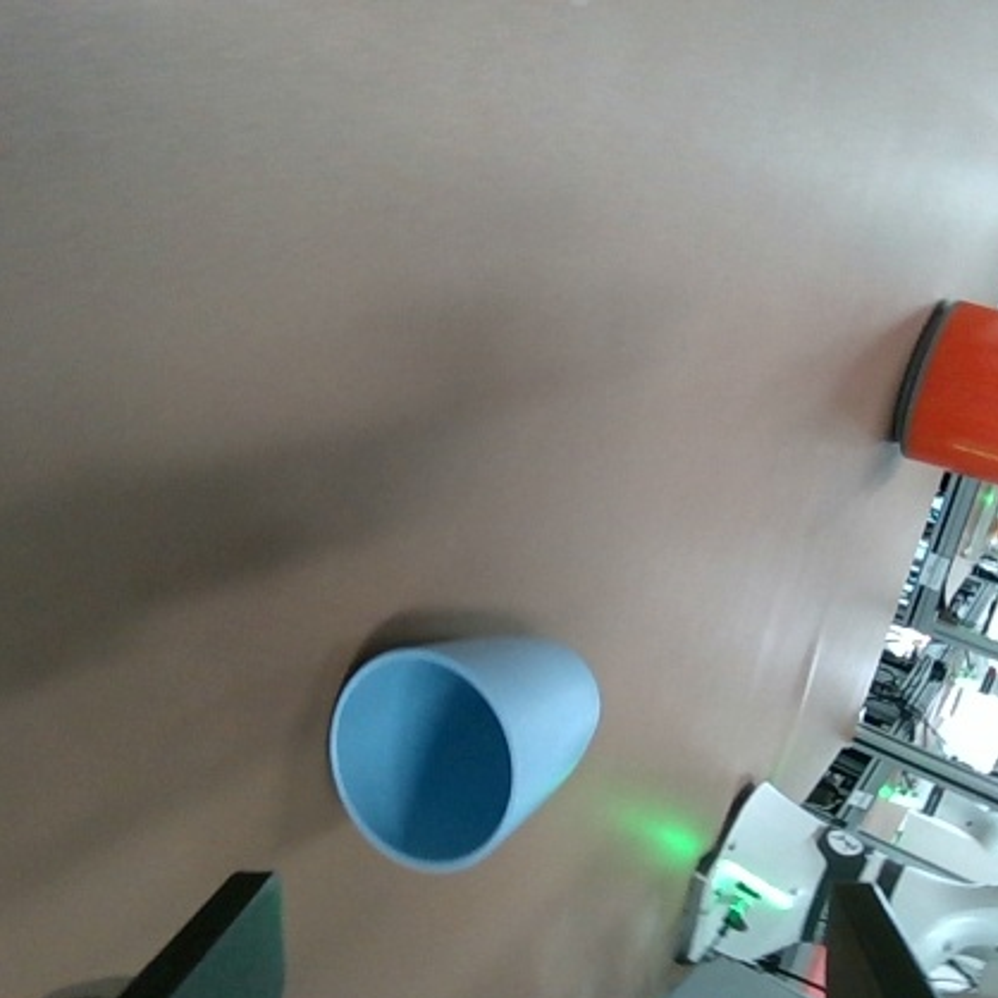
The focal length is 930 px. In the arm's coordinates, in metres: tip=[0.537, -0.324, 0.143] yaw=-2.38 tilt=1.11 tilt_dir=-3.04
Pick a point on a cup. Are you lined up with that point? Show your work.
Cup: pixel (459, 753)
Where the gripper would land, going straight down: (51, 644)
Offset right in the picture ≈ 0.118 m
Offset up in the picture ≈ -0.150 m
Picture right, in the arm's axes = (cos(yaw), sin(yaw)) = (cos(-2.38), sin(-2.38)) = (-0.724, -0.690)
Picture up, in the arm's axes = (-sin(yaw), cos(yaw)) = (0.690, -0.724)
Move = offset right · picture right + offset up · picture up = 0.118 · (-0.724, -0.690) + (-0.150) · (0.690, -0.724) = (-0.189, 0.027) m
Target = tip + move = (0.537, -0.324) + (-0.189, 0.027) = (0.348, -0.297) m
Length of the move = √((-0.189)² + 0.027²) = 0.191 m
Lined up (within 0.02 m)? 0.191 ≥ 0.02, so no
